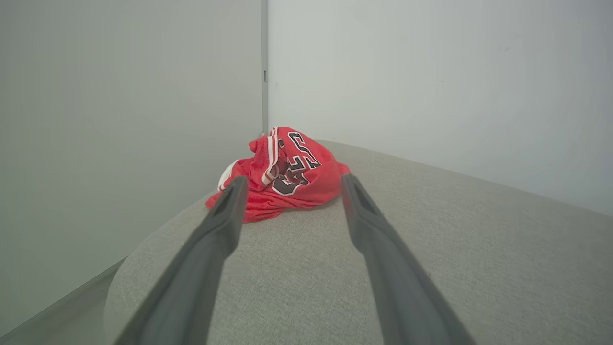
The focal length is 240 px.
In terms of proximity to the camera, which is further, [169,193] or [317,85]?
[317,85]

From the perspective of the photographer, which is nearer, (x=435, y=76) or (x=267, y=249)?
(x=267, y=249)

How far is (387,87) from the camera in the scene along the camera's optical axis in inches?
26.09

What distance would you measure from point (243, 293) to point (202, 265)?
0.671 ft

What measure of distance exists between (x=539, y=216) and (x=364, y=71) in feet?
1.71

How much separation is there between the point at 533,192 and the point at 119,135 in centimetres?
101.0

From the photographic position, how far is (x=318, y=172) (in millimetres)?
318

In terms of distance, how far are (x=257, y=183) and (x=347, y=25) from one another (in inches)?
22.03

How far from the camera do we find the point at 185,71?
583 millimetres

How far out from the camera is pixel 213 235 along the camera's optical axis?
0.07m

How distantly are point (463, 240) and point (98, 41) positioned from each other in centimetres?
68.2

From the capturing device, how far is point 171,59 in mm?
546

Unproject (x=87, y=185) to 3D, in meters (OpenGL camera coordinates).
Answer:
(-0.439, -0.042, -0.458)

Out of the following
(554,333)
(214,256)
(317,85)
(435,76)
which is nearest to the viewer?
(214,256)

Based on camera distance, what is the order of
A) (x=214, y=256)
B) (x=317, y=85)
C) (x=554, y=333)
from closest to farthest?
1. (x=214, y=256)
2. (x=554, y=333)
3. (x=317, y=85)

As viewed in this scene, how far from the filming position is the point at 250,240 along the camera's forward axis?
293 mm

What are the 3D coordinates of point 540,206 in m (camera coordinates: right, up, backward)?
(0.390, -0.068, -0.368)

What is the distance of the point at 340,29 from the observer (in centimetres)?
66.4

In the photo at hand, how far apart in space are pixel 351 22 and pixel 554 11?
17.64 inches

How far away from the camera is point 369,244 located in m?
0.07

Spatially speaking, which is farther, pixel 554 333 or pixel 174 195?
pixel 174 195

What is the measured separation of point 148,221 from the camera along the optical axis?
590 mm

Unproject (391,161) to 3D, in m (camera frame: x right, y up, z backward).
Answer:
(0.182, 0.008, -0.490)
